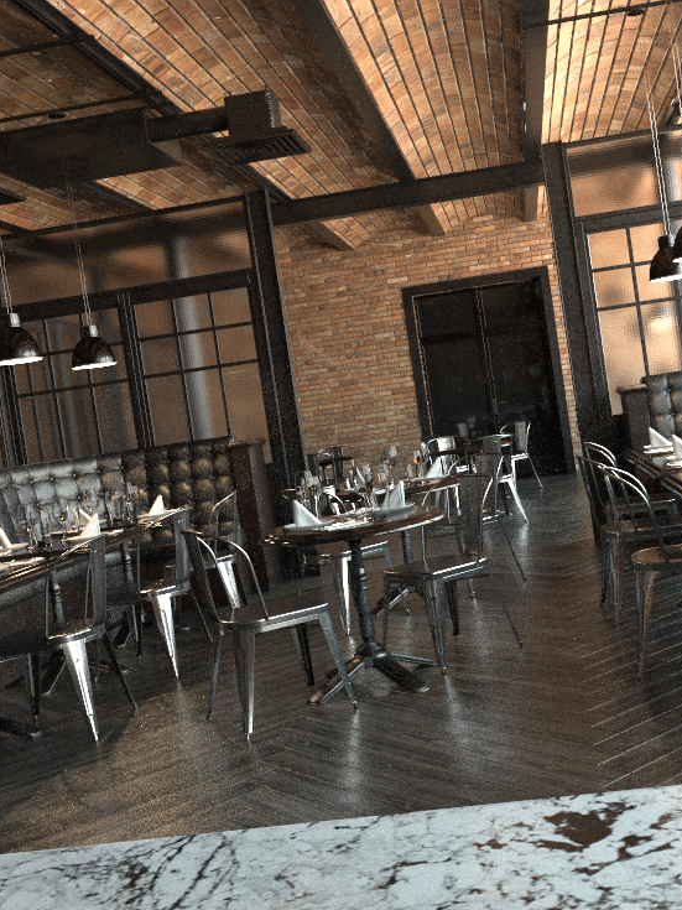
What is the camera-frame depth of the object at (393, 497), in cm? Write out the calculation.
Opposite edges: (374, 507), (408, 506)
Actual span parallel to the image plane ~ 16.1 cm
Span in pixels = sqrt((408 - 374)**2 + (507 - 506)**2) = 34 px
Focal length ~ 1100 px
Depth = focal length * actual span / span in pixels = 1100 * 16.1 / 34 = 520.9 cm
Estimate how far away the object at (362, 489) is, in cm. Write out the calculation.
Opposite edges: (358, 466), (365, 515)
Actual span parallel to the image plane ~ 22.4 cm
Span in pixels = sqrt((365 - 358)**2 + (515 - 466)**2) = 49 px
Depth = focal length * actual span / span in pixels = 1100 * 22.4 / 49 = 502.9 cm
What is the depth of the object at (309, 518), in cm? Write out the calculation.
Opposite edges: (286, 525), (331, 524)
Actual span parallel to the image plane ~ 20.1 cm
Span in pixels = sqrt((331 - 286)**2 + (525 - 524)**2) = 45 px
Depth = focal length * actual span / span in pixels = 1100 * 20.1 / 45 = 491.3 cm
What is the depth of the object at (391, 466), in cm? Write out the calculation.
Opposite edges: (391, 444), (391, 484)
Actual span parallel to the image plane ~ 25.4 cm
Span in pixels = 484 - 444 = 40 px
Depth = focal length * actual span / span in pixels = 1100 * 25.4 / 40 = 698.5 cm
